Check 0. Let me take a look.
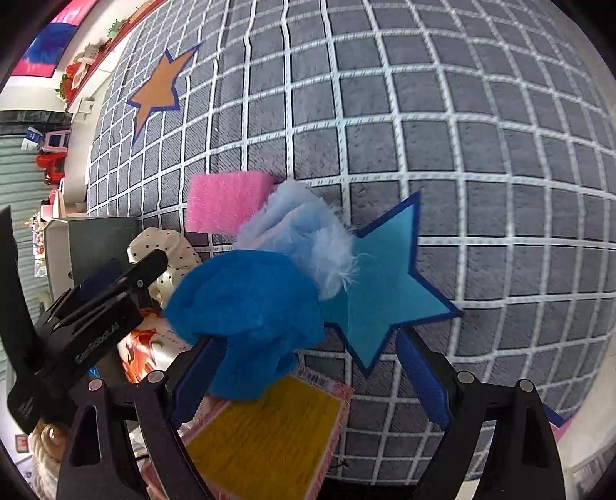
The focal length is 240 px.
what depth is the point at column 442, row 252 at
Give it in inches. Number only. 5.5
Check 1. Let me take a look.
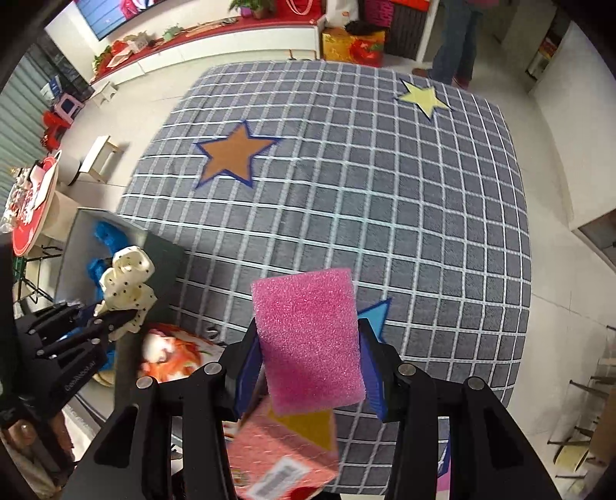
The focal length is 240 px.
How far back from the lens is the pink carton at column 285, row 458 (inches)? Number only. 5.0
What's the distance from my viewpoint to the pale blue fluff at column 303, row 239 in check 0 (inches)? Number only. 4.8
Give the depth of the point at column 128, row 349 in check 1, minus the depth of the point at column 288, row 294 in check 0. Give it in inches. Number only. 4.3
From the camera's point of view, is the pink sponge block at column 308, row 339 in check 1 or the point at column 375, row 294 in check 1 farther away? point at column 375, row 294 in check 1
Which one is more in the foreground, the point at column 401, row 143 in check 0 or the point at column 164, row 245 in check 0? point at column 401, row 143 in check 0
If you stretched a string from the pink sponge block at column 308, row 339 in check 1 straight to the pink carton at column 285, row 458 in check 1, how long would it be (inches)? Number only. 4.3
